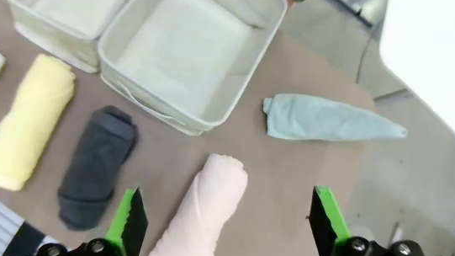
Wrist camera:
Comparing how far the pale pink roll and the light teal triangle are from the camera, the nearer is the pale pink roll.
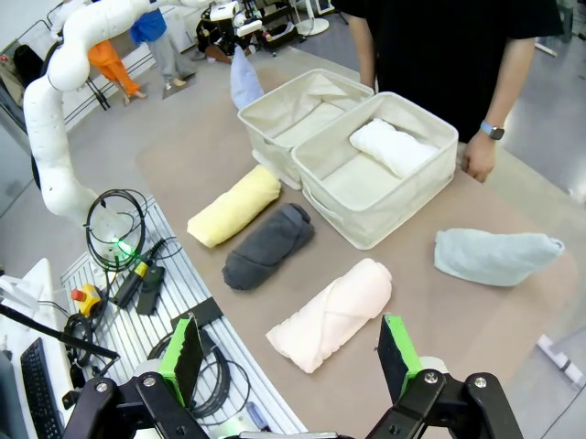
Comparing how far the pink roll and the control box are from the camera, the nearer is the pink roll.
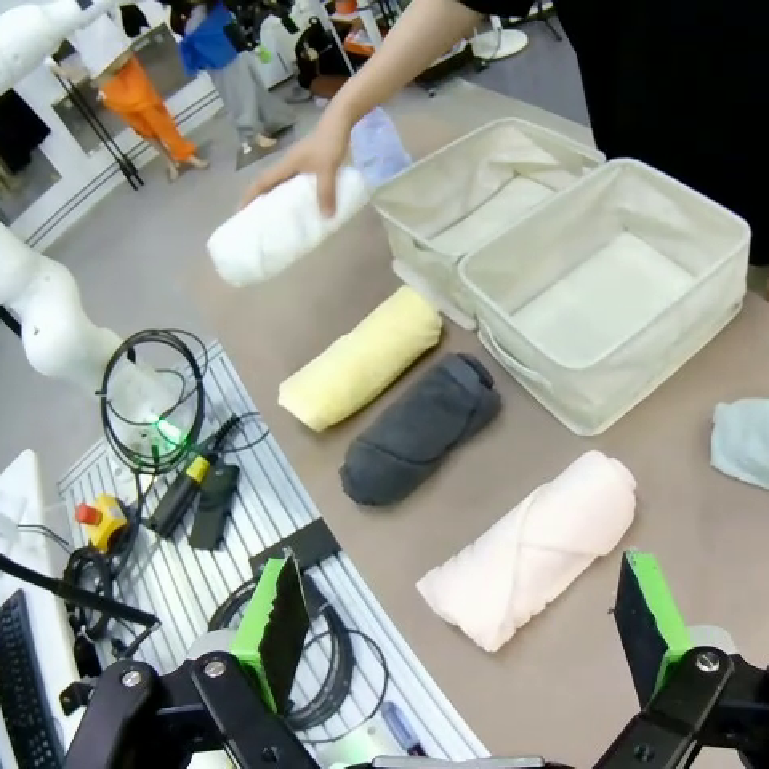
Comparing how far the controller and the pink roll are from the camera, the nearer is the pink roll.
